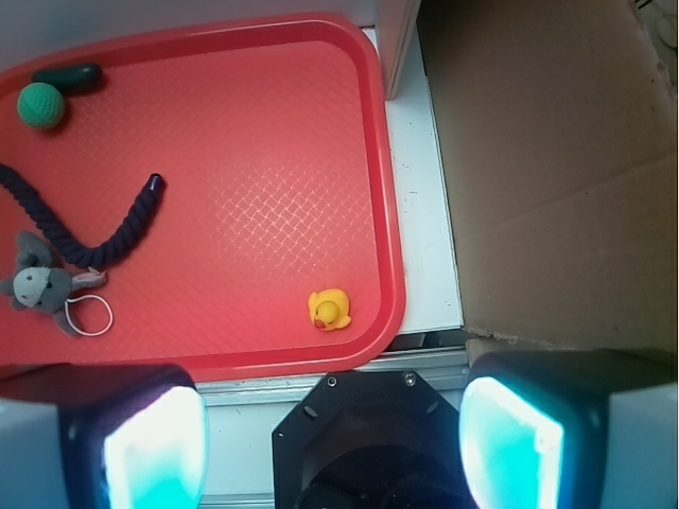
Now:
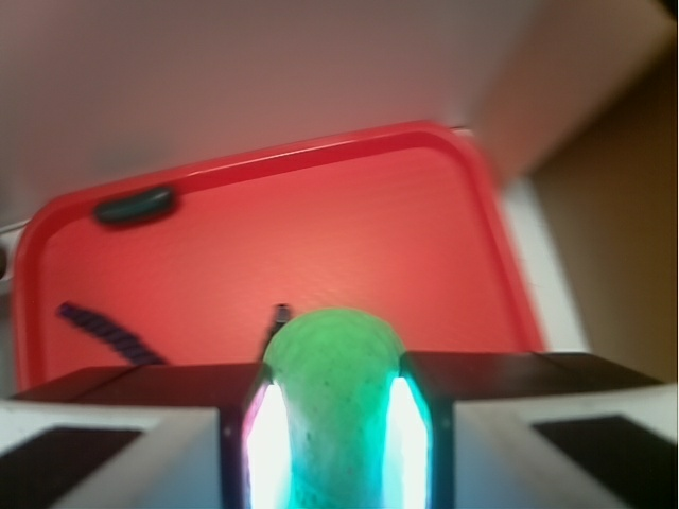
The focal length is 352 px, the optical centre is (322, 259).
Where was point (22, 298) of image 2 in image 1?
out of view
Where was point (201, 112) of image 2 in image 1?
out of view
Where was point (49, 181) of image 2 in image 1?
out of view
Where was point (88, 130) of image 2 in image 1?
out of view
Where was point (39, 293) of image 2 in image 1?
out of view
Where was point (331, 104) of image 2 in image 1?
out of view
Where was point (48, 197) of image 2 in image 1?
out of view
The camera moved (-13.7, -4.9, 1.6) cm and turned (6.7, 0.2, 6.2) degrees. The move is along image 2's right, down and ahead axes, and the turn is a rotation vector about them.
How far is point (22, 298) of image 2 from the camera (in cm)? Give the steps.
In image 1: out of view, so can't triangulate
Depth by eye ~ 28.0 cm
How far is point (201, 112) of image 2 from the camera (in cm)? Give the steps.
In image 1: out of view, so can't triangulate
Depth by eye ~ 25.6 cm
